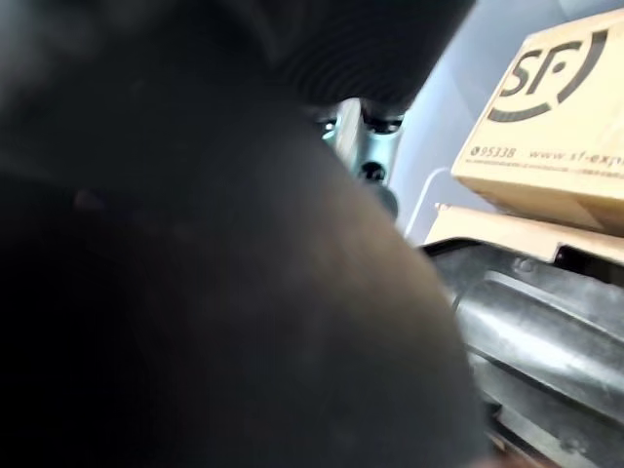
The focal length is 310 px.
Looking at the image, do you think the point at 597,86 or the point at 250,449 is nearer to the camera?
the point at 250,449

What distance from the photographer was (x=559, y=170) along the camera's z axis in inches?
8.51

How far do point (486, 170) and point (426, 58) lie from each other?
0.781ft

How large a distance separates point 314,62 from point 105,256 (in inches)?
2.08

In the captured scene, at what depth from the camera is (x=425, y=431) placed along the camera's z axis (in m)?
0.056

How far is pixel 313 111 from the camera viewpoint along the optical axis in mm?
76

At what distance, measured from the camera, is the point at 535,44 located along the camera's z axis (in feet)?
0.835

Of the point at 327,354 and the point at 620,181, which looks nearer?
the point at 327,354

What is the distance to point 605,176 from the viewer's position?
0.630ft

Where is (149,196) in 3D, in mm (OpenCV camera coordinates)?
(-23, -8, 48)

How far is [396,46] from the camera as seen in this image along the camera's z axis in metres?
0.062

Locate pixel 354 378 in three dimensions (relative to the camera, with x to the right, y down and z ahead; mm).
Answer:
(10, 22, 53)

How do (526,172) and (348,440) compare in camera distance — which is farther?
(526,172)

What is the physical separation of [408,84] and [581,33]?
0.881 ft

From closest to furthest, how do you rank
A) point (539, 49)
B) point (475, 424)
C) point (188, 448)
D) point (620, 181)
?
1. point (188, 448)
2. point (475, 424)
3. point (620, 181)
4. point (539, 49)

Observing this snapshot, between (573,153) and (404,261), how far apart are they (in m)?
0.231

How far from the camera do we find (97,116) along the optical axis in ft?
0.147

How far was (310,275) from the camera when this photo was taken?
55 millimetres

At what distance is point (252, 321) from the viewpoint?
49mm

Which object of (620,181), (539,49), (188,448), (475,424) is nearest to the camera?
(188,448)

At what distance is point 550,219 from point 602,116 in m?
0.080

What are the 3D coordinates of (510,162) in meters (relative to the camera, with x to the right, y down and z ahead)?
(0.170, -0.069, 0.247)
